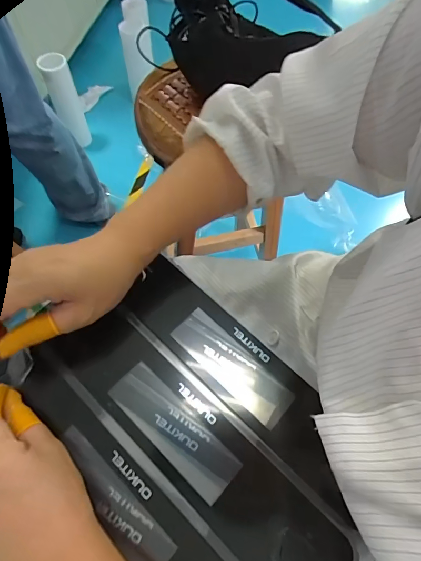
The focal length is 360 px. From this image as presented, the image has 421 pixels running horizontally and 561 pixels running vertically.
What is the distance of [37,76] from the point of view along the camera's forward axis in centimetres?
120.3

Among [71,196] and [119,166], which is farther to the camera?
[119,166]

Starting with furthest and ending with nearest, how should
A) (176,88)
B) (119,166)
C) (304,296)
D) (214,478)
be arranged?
(119,166) → (176,88) → (304,296) → (214,478)

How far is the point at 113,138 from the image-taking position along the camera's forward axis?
1.497m

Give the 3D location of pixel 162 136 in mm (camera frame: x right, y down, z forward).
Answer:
(-71, -216, 534)

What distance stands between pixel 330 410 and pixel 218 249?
548 millimetres

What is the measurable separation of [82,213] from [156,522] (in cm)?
111.7

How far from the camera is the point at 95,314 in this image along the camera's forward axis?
10.95 inches

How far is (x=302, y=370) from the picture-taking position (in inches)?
14.52

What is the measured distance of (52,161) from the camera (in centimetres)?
101.4

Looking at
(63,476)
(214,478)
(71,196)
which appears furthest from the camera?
(71,196)

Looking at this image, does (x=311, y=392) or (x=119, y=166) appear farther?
(x=119, y=166)

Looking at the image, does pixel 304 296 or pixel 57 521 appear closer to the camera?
pixel 57 521

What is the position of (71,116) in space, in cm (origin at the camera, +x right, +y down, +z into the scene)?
(-54.6, -64.3, 140.2)

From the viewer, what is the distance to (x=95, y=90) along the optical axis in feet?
5.493

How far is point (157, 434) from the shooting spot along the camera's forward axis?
28.7 cm

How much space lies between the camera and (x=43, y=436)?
253mm

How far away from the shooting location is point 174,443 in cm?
28.5

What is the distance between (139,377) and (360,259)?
0.224 meters

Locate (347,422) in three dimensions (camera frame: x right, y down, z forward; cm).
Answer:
(8.7, 9.0, 22.6)

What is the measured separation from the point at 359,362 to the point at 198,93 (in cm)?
48.9

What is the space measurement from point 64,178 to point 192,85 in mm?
662

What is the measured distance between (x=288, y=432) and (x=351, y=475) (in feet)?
0.300
